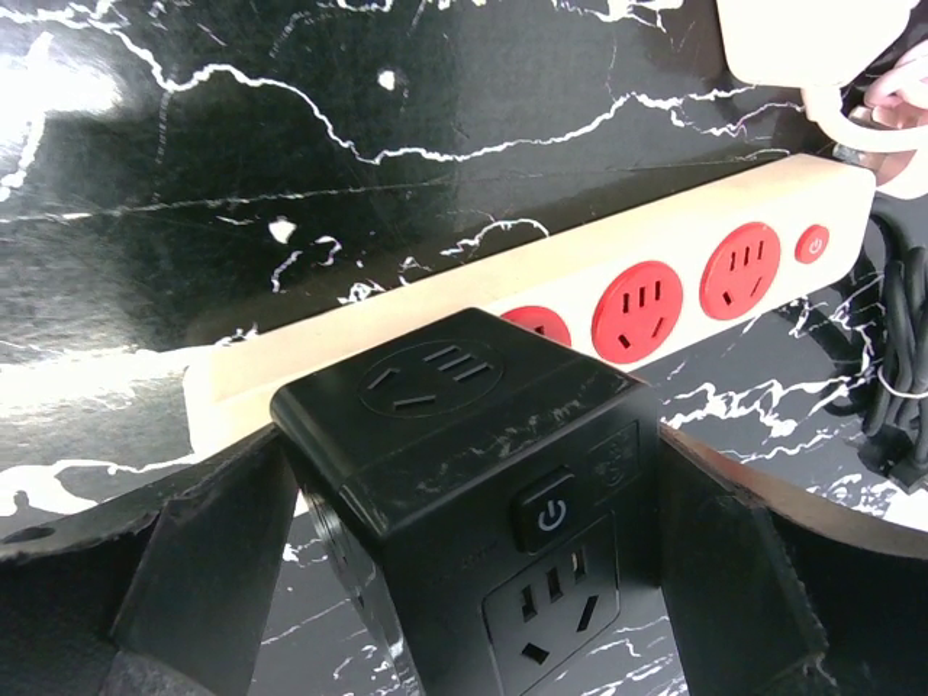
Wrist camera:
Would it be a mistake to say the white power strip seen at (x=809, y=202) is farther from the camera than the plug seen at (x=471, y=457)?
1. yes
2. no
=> 2
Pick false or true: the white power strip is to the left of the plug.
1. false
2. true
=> 1
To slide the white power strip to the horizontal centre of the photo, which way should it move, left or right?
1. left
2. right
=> 1
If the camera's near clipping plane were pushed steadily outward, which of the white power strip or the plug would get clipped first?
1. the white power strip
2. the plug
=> 2
